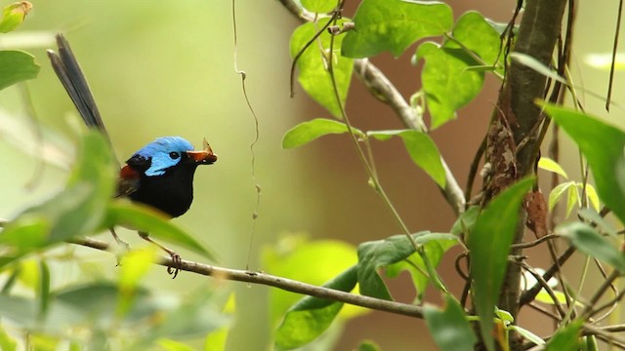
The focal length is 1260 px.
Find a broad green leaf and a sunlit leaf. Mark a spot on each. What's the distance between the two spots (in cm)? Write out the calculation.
Broad green leaf: at (456, 66), depth ≈ 46.2 cm
Sunlit leaf: at (319, 66), depth ≈ 45.7 cm
Gap across the image ≈ 5.0 cm
Depth gap = 46.2 − 45.7 = 0.5 cm
Straight-line distance = √(gap across the image² + depth gap²) = √(5.0² + 0.5²) = 5.0 cm
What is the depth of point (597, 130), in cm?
31.7
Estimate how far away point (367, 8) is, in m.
0.43
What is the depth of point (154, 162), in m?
0.59
